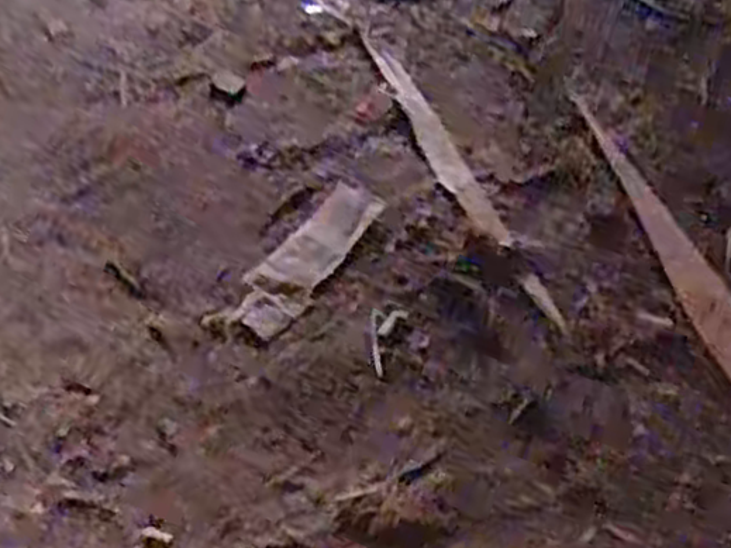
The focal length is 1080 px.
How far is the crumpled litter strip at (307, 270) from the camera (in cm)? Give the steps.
Opposite edges: (373, 194), (242, 326)
Actual size ≈ 14.0 cm
Size in pixels = √((373 − 242)² + (326 − 194)²) = 186 px
Distance = focal length × actual size ÷ size in pixels = 1080 × 14.0 ÷ 186 = 81.3 cm
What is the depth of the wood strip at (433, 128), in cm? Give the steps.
Opposite edges: (364, 29), (498, 244)
Actual size ≈ 20.6 cm
Size in pixels = √((498 − 364)² + (244 − 29)²) = 253 px
Distance = focal length × actual size ÷ size in pixels = 1080 × 20.6 ÷ 253 = 87.9 cm
